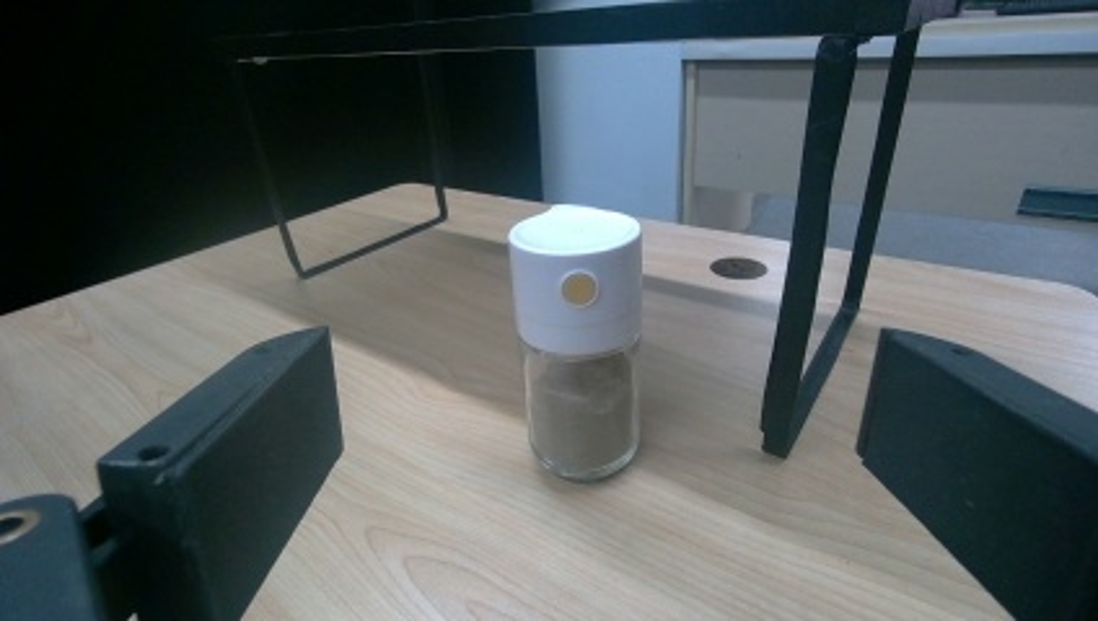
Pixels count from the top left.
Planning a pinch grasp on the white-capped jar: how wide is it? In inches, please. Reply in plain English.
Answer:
It measures about 2.4 inches.
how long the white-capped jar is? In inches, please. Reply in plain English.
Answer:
It's about 6.2 inches long.
